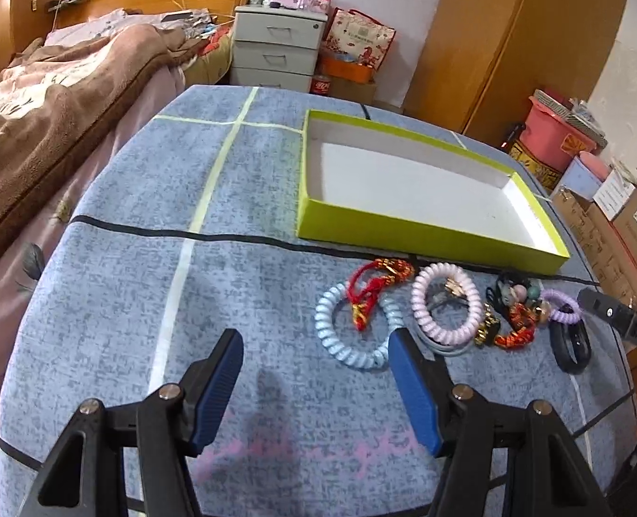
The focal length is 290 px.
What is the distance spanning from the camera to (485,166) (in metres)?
0.310

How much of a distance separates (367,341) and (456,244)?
104mm

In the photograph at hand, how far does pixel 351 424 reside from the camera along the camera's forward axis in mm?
127

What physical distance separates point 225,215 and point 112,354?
4.67 inches

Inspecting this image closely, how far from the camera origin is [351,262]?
192 millimetres

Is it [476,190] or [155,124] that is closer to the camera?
[155,124]

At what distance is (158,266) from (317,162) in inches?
6.62

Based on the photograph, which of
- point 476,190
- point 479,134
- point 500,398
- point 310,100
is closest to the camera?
point 500,398

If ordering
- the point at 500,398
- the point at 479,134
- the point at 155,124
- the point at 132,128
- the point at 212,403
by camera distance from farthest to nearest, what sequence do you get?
the point at 479,134
the point at 132,128
the point at 155,124
the point at 500,398
the point at 212,403

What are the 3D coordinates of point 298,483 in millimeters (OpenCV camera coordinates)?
(-9, 102, 103)

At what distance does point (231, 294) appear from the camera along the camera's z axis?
0.159 meters

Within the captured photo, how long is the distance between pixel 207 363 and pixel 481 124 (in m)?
1.242

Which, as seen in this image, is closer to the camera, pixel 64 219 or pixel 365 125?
pixel 365 125

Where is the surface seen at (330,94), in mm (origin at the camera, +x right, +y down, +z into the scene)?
(67, -912, 1437)

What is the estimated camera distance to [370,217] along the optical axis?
18.1 centimetres

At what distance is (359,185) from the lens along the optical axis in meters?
0.250

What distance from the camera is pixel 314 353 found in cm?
14.9

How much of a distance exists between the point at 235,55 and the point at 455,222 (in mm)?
1276

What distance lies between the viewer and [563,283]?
24.0 cm

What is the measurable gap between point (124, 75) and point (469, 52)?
123.8 centimetres

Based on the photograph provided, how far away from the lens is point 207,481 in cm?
9.4

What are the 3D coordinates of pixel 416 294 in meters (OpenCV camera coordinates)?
(0.062, 0.022, 0.175)

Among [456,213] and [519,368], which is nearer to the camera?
[519,368]
